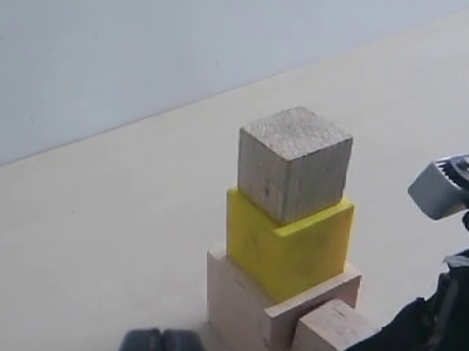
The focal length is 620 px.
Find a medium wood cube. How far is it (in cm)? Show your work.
Position in the image: (295, 163)
Edges: (237, 184), (353, 141)
Size in the image = √((353 - 237)² + (184 - 141)²) = 124 px
Physical size ≈ 7.1 cm
Depth = focal length · physical size / size in the image = 620 · 7.1 / 124 = 35.5 cm
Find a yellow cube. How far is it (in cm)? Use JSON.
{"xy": [282, 246], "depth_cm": 35.4}
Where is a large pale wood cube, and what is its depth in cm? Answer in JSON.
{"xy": [238, 316], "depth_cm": 41.6}
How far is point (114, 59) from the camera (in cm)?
64.4
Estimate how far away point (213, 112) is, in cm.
71.7
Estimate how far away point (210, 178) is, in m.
0.616
